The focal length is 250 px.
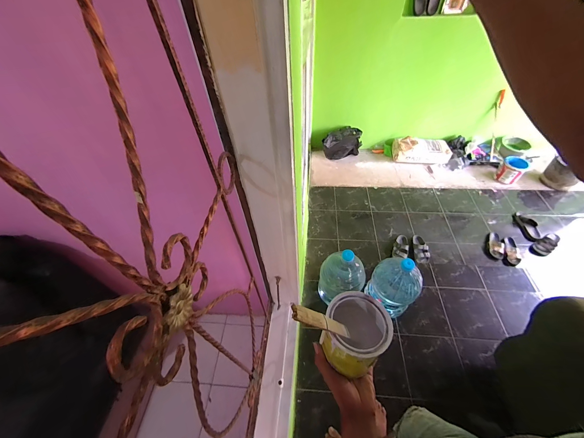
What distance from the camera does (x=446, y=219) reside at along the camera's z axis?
2053 millimetres

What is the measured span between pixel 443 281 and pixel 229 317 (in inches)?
54.47

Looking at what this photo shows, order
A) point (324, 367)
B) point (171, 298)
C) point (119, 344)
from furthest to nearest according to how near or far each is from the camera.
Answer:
point (324, 367) > point (171, 298) > point (119, 344)

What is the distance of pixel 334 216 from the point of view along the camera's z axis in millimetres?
2097

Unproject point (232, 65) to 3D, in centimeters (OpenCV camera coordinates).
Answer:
(-8.8, -22.9, 36.7)

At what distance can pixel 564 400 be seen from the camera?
1.02 metres

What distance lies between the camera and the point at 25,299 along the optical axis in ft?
2.83

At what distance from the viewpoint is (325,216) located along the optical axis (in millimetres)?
2099

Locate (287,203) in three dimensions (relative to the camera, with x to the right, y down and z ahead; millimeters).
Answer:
(-10, -39, 597)

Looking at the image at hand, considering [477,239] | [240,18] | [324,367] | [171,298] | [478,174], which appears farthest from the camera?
[478,174]

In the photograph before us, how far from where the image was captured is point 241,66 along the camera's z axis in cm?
36.7

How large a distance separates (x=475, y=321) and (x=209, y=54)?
1.85 m

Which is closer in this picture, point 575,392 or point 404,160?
point 575,392

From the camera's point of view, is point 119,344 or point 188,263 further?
point 188,263

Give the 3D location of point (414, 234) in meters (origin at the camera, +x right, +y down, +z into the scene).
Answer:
(0.967, 0.117, 1.937)

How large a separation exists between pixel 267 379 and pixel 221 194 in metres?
0.83

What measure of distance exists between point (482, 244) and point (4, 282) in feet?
8.53

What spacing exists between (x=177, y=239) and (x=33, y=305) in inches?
39.35

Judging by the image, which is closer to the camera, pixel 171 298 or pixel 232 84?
pixel 171 298

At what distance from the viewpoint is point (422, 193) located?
7.241 feet

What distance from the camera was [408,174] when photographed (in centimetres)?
244.0

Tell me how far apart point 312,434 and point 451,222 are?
1.78 meters

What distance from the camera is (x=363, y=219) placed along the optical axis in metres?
2.07
